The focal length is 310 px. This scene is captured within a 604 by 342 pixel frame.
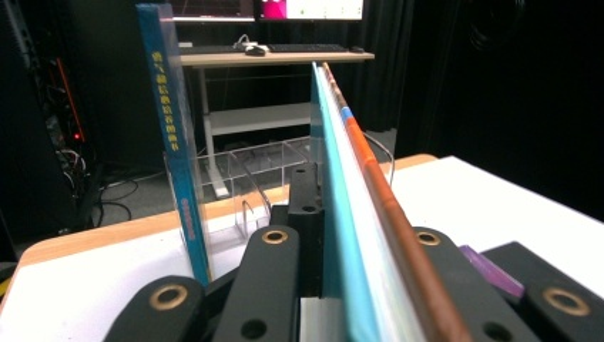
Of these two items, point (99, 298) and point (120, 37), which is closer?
point (99, 298)

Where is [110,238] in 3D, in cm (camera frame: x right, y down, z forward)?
(-28.7, 10.0, 45.9)

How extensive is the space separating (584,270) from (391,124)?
8.302 ft

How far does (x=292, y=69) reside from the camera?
2053 mm

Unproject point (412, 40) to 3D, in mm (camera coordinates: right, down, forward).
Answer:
(518, -618, 1453)

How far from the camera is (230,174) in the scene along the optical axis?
41.5 cm

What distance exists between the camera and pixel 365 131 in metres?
2.717

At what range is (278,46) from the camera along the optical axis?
1.721m

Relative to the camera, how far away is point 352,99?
2494 mm

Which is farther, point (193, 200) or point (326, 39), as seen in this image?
point (326, 39)

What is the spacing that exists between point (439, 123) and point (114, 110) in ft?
5.677

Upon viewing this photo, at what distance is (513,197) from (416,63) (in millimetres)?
1111

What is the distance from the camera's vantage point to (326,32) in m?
2.099

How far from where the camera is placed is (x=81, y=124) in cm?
170.4

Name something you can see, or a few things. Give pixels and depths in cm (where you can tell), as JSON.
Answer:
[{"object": "picture book", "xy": [356, 235]}, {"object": "blue book", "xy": [174, 134], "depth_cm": 15.5}]

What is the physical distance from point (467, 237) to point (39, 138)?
1.495 m

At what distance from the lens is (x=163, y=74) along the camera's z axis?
141 mm

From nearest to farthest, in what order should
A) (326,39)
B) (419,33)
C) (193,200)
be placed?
(193,200), (419,33), (326,39)
